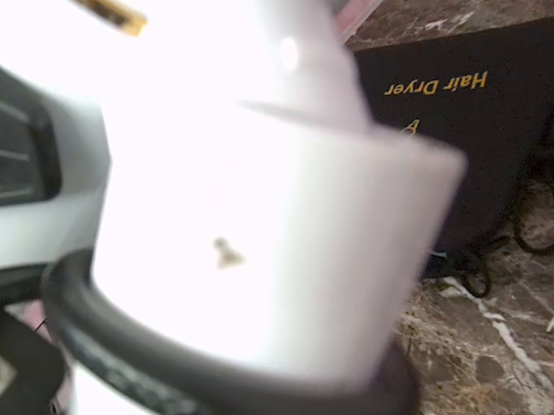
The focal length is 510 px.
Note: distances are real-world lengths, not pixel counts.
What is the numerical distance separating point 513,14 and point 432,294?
28.7 cm

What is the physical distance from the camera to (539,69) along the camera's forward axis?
496 mm

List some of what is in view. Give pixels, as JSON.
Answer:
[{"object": "black cord", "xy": [231, 405]}]

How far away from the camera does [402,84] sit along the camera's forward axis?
1.874 ft

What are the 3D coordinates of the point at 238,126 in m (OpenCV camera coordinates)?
(-0.004, -0.006, 0.044)

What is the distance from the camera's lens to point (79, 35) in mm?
62

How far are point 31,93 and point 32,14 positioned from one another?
0.033 feet

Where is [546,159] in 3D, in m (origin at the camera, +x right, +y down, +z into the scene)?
(0.178, -0.028, 0.430)

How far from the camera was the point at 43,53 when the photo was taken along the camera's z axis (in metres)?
0.07

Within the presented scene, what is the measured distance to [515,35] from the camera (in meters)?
0.54

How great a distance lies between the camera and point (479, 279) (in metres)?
0.41

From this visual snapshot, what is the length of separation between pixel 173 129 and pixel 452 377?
1.212 feet

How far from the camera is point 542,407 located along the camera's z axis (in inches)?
13.62

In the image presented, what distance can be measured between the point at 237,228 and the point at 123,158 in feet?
0.04

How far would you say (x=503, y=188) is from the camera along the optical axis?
0.43m
